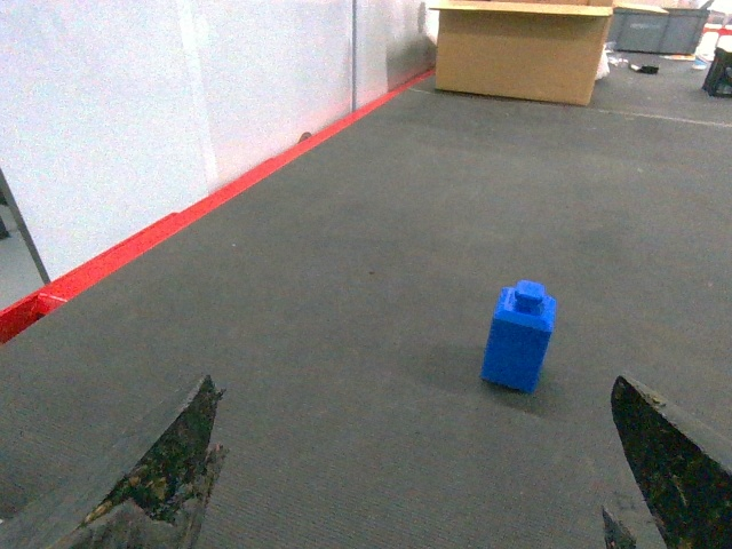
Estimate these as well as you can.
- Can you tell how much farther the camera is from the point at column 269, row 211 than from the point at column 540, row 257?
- 100 millimeters.
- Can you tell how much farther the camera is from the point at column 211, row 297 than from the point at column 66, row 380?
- 103 millimeters.
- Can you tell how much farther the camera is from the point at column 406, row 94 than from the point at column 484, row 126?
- 280 millimeters.
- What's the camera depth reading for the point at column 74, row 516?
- 67 millimeters.
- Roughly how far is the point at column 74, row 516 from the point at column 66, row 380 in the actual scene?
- 402 millimeters.
